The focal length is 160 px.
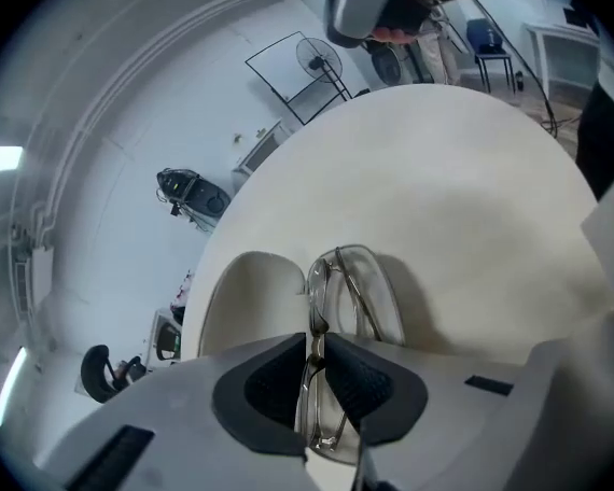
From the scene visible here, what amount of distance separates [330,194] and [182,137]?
8.638ft

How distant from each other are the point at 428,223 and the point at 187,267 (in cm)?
294.5

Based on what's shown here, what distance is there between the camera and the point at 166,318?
86.97 inches

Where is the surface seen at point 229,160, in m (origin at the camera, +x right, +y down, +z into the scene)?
(-1.122, -1.243, 2.124)

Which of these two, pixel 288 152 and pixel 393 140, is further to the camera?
pixel 288 152

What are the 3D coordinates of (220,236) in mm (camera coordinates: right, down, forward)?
(-331, -37, 583)

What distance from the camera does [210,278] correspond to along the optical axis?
1.454 ft

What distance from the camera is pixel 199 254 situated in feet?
7.561

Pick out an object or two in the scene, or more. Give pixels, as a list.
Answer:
- pale worktop [482, 194]
- glasses [352, 293]

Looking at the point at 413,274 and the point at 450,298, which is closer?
the point at 450,298

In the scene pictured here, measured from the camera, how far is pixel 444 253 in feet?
0.372

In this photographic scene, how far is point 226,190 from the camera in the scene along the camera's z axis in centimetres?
224.6

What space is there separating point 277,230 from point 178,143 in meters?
2.563

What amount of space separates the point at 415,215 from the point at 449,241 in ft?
0.144

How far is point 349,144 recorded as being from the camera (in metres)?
0.289

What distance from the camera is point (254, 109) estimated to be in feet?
6.572

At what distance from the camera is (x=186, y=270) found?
7.401 ft

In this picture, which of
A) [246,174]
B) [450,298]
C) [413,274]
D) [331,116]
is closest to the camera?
[450,298]
